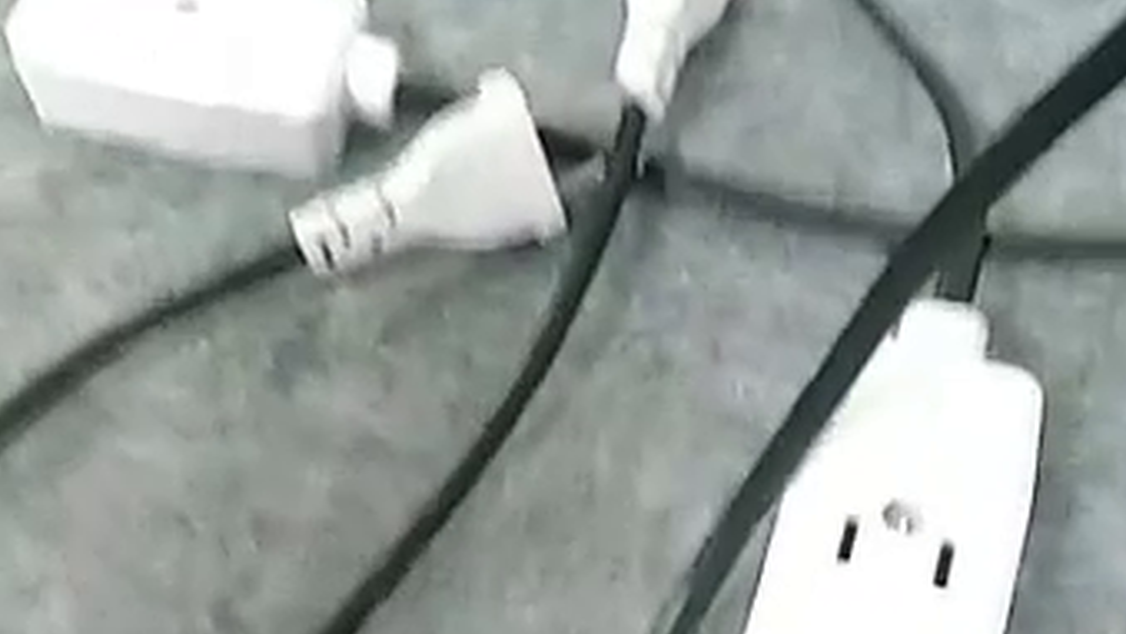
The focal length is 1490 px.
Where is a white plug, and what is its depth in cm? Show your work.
Position in the image: (888, 572)
Edges: (787, 488), (1021, 552)
Apparent span = sqrt((1021 - 787)**2 + (552 - 488)**2) = 243 px
True span ~ 3.0 cm
Distance from the camera = focal length * true span / apparent span = 1490 * 3.0 / 243 = 18.4 cm
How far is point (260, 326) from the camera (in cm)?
22.7
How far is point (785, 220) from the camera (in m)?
0.228
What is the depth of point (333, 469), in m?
0.216
